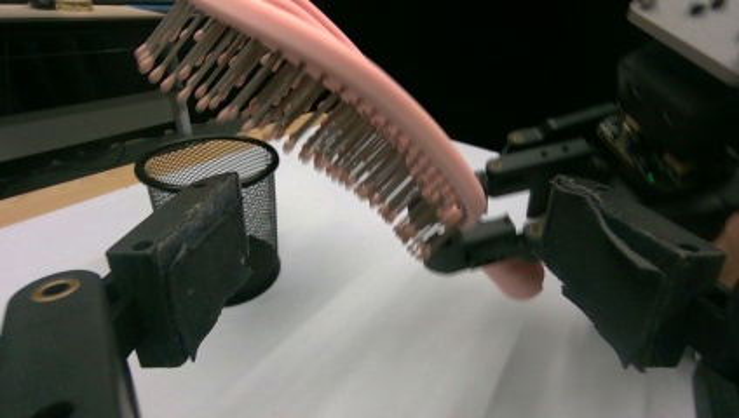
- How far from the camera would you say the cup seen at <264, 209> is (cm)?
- roughly 26.3 cm
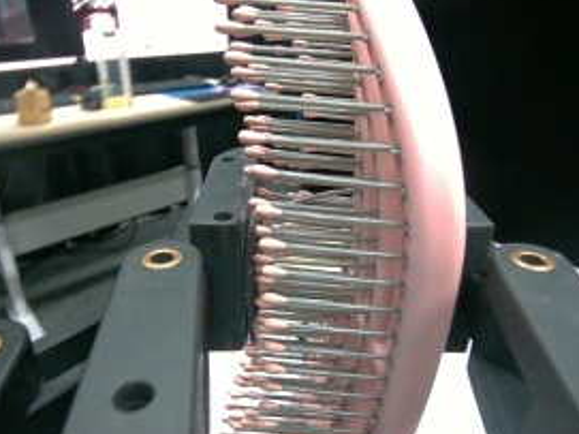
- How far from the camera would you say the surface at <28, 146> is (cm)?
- roughly 100.1 cm
